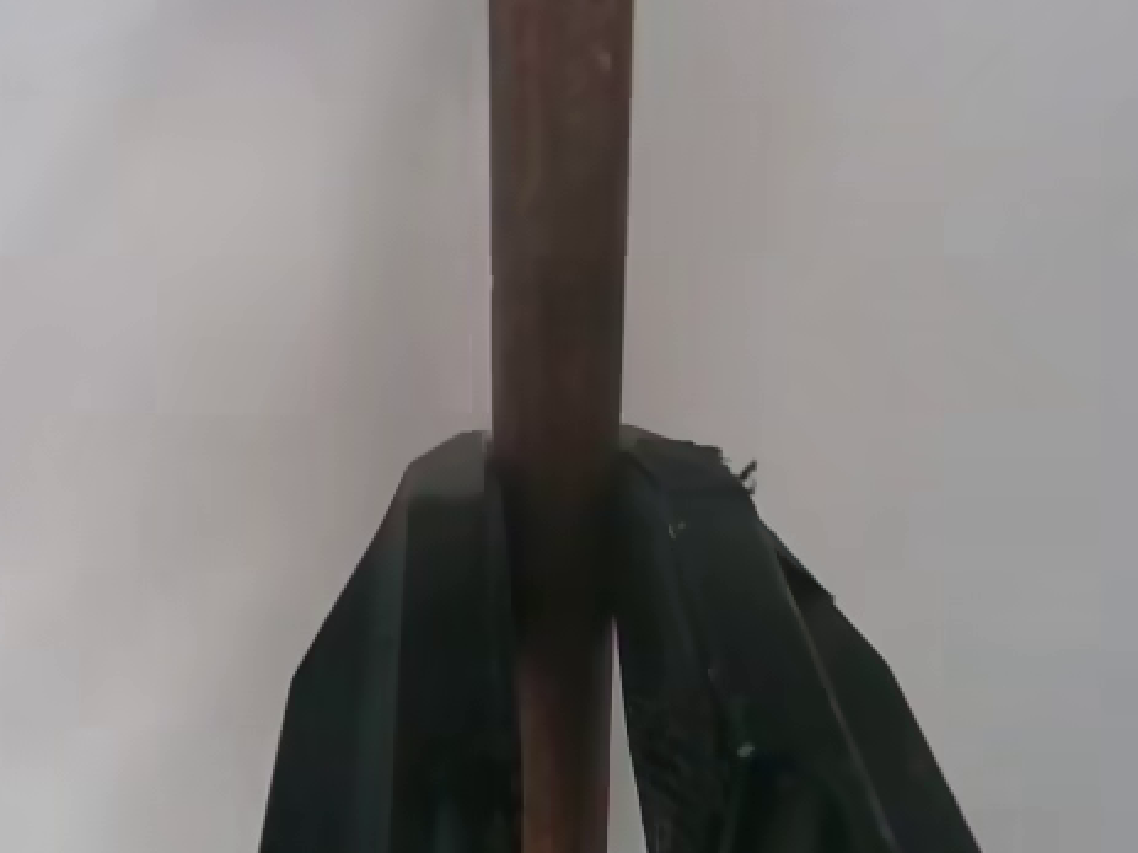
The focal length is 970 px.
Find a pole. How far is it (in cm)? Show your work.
Position in the image: (559, 153)
Edges: (492, 373), (620, 373)
Size in pixels = 620 - 492 = 128 px
Actual size ≈ 1.1 cm
Distance = focal length · actual size / size in pixels = 970 · 1.1 / 128 = 8.3 cm
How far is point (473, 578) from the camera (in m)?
0.072
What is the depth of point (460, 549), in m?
0.075
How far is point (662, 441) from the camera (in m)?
0.088
